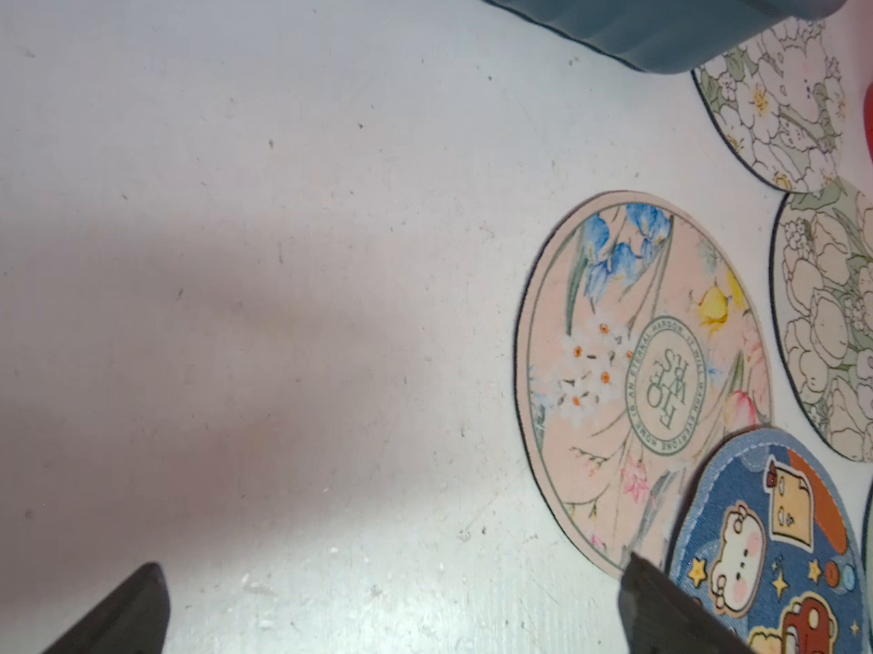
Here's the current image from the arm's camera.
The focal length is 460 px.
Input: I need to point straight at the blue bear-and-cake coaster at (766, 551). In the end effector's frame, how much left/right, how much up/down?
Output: right by 0.198 m / down by 0.117 m
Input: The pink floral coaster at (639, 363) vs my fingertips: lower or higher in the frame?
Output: higher
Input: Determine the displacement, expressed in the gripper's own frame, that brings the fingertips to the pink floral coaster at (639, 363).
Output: right by 0.120 m / down by 0.025 m / forward by 0.127 m
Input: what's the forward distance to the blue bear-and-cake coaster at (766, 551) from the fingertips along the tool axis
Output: about 0.102 m
